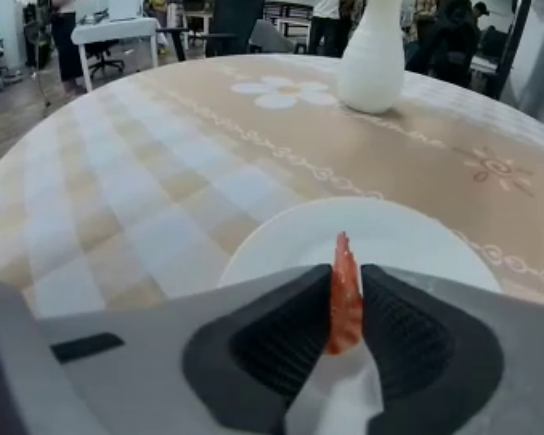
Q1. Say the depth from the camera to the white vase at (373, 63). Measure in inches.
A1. 10.2 in

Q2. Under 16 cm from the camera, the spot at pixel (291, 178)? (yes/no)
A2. no

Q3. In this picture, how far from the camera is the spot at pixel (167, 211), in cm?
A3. 18.3 cm

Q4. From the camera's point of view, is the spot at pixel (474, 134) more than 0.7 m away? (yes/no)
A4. no

